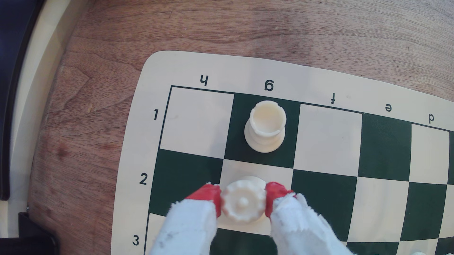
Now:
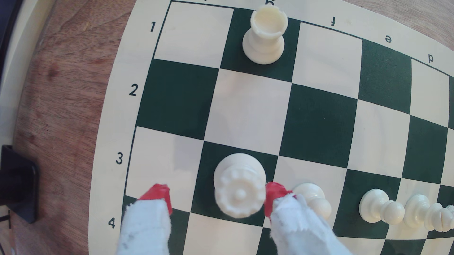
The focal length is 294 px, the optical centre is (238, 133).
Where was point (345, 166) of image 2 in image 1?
[345, 240]
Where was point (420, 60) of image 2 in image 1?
[420, 123]
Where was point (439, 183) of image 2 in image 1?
[437, 237]
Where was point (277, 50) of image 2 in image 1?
[277, 140]
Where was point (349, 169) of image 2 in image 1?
[349, 242]
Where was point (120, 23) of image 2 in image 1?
[123, 108]
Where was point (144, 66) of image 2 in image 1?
[151, 156]
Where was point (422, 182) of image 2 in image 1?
[420, 241]
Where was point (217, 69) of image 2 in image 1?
[221, 160]
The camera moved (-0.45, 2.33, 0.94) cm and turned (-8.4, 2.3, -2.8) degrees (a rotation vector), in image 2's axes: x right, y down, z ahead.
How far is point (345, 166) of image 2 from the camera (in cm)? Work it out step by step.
Same point in image 1: (345, 240)
Lens distortion: too large to triangulate
Depth ≈ 14.2 cm
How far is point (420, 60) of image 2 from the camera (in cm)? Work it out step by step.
Same point in image 1: (420, 123)
Lens distortion: too large to triangulate
Depth ≈ 14.4 cm
